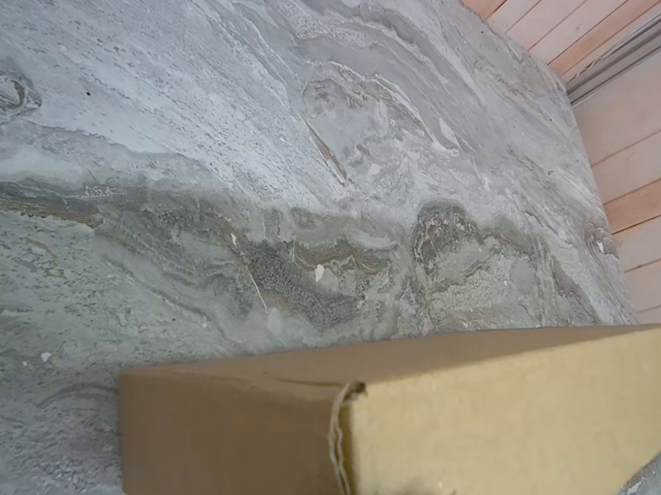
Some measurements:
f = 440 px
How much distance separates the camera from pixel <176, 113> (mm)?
282 millimeters.
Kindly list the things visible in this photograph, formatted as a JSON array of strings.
["cardboard box", "grey marble-patterned surface", "pinkish wooden planks"]
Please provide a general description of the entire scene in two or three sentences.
A brown cardboard object with a worn corner occupies the lower part of the view, in front of a grey, marble-patterned surface. Pinkish wooden planks are visible in the upper right corner. The image is tilted and somewhat soft in focus.
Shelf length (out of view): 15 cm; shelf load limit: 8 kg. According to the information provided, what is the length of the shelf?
15 cm
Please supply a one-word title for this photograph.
Cardboard
